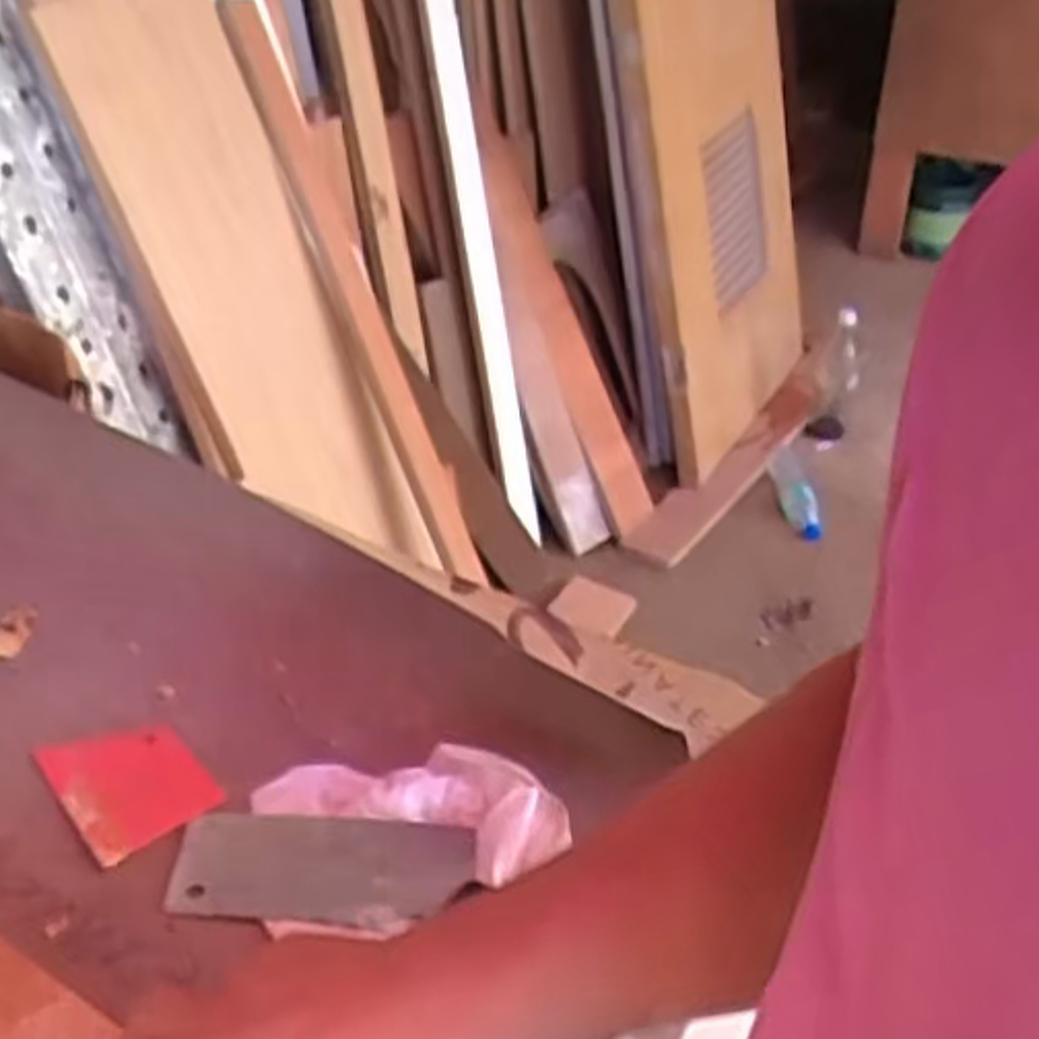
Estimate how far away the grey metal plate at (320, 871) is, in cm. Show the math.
Edges: (173, 861), (473, 881)
Physical span ≈ 16.2 cm
Span in the image = √((473 - 173)² + (881 - 861)²) = 301 px
Focal length ≈ 1160 px
Distance = focal length × physical span / span in the image = 1160 × 16.2 / 301 = 62.4 cm
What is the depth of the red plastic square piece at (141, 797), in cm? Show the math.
Edges: (64, 814), (185, 743)
Physical span ≈ 8.1 cm
Span in the image = √((185 - 64)² + (814 - 743)²) = 140 px
Distance = focal length × physical span / span in the image = 1160 × 8.1 / 140 = 67.1 cm
